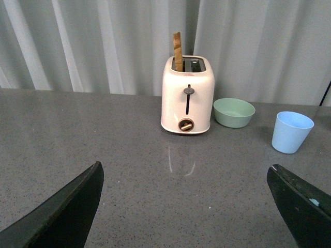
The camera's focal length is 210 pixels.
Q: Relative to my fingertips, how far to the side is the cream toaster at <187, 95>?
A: right by 0.042 m
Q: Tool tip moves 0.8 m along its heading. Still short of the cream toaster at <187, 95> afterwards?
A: nope
